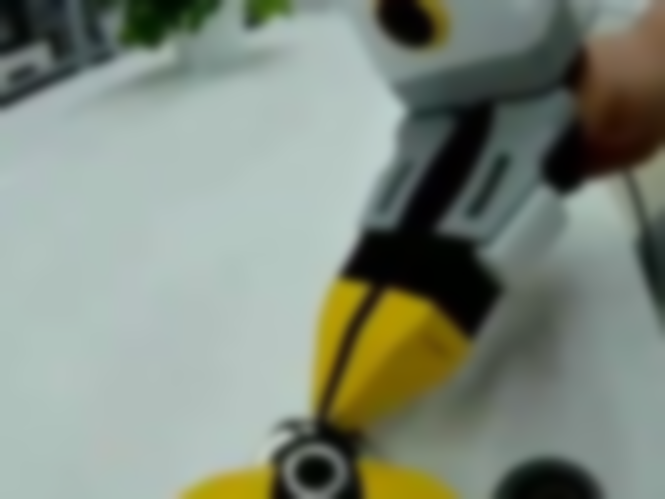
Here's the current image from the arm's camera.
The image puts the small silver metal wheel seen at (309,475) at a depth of 12.3 centimetres.
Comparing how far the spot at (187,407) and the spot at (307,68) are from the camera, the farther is the spot at (307,68).
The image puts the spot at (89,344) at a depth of 19.2 centimetres.
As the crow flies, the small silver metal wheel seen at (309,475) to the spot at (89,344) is 13.7 centimetres.
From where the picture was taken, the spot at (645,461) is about 12.4 centimetres away.
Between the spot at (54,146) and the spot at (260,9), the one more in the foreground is the spot at (54,146).
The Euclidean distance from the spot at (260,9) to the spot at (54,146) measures 43.6 centimetres.
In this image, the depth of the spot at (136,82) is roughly 71.6 centimetres.
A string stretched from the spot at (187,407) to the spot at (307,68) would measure 61.2 centimetres.
